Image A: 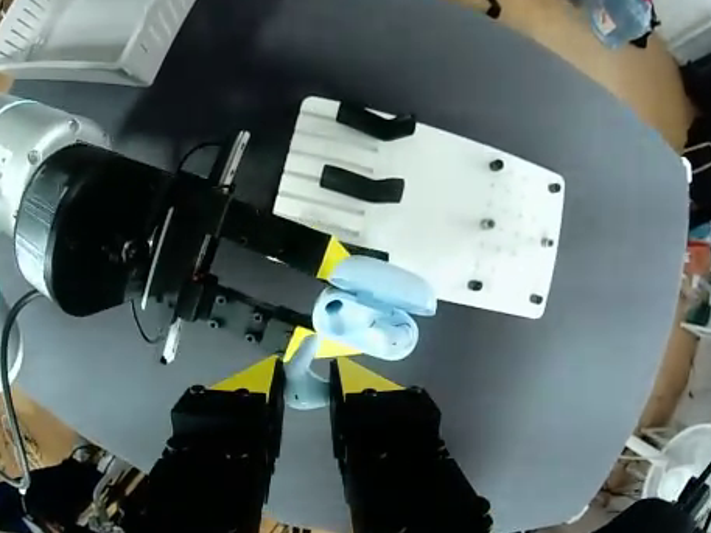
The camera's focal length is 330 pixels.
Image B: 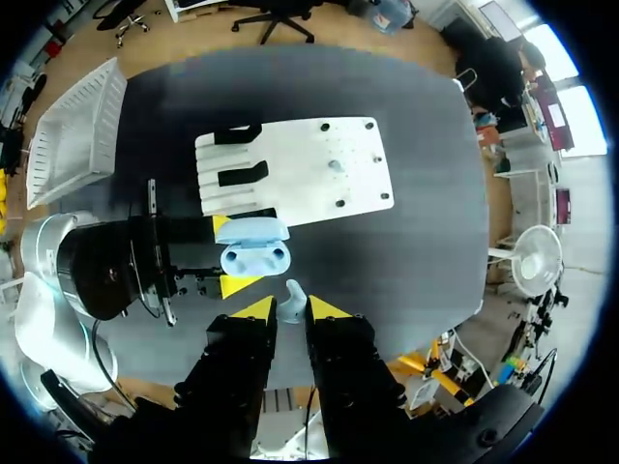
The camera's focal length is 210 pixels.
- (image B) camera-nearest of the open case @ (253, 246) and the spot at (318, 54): open case @ (253, 246)
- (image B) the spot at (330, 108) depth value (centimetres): 29.8
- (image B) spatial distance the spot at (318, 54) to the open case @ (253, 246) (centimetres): 38.2
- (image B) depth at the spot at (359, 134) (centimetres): 30.1
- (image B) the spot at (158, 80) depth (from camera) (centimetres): 24.7
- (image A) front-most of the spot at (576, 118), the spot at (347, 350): spot at (347, 350)
